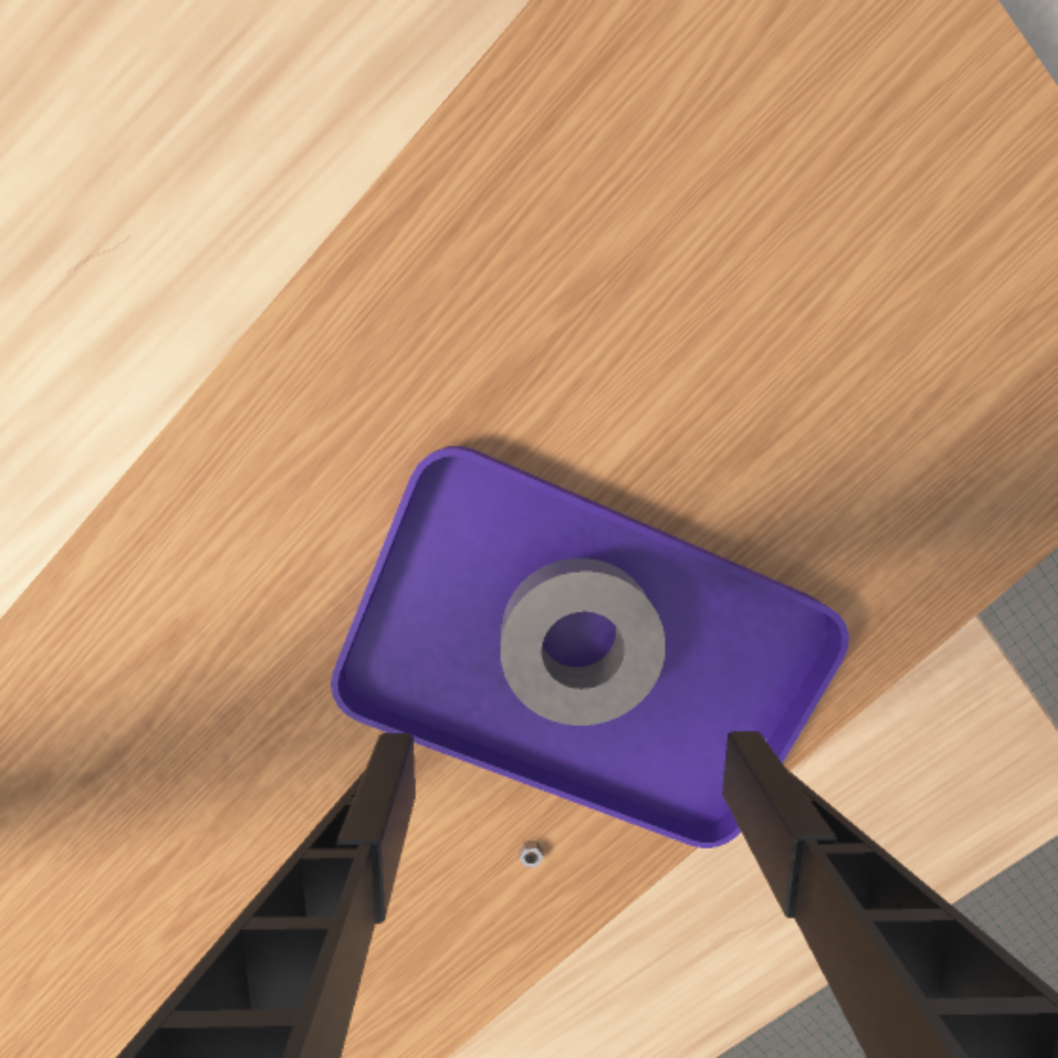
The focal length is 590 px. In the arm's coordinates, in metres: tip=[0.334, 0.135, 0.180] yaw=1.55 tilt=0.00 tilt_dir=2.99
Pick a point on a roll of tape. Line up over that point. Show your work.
Roll of tape: pixel (599, 679)
Spot straight below the gripper: (548, 619)
Gap right in the picture ≈ 0.019 m
Gap up in the picture ≈ -0.019 m
Picture right, in the arm's axes = (cos(yaw), sin(yaw)) = (cos(1.55), sin(1.55)) = (0.021, 1.000)
Picture up, in the arm's axes = (-sin(yaw), cos(yaw)) = (-1.000, 0.021)
Move = gap right · picture right + gap up · picture up = 0.019 · (0.021, 1.000) + (-0.019) · (-1.000, 0.021) = (0.019, 0.019) m
Target = tip + move = (0.334, 0.135) + (0.019, 0.019) = (0.353, 0.154) m
Length of the move = √(0.019² + 0.019²) = 0.027 m
Lined up already (within 0.02 m)? 0.027 ≥ 0.02, so no
